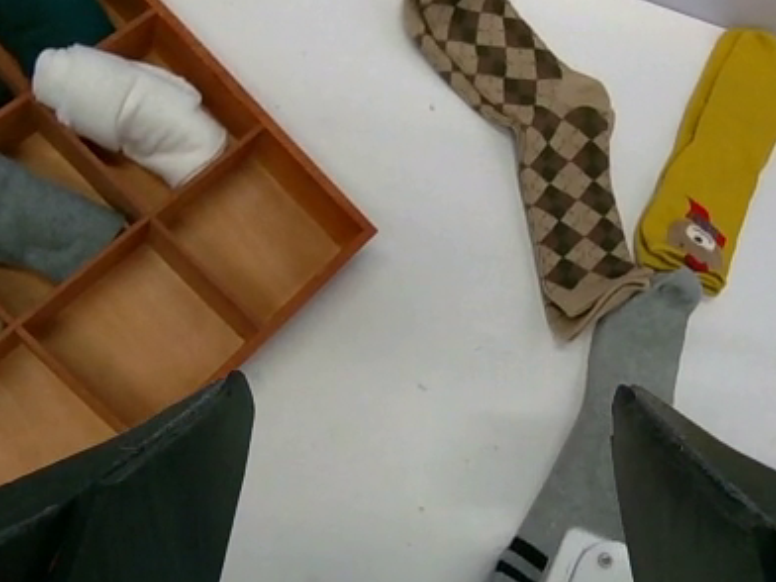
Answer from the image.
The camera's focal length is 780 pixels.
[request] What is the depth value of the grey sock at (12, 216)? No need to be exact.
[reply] roughly 369 millimeters
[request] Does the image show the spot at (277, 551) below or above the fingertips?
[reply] below
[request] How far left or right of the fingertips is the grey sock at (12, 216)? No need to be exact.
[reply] left by 211 millimeters
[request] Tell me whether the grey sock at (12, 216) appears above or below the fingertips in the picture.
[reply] above
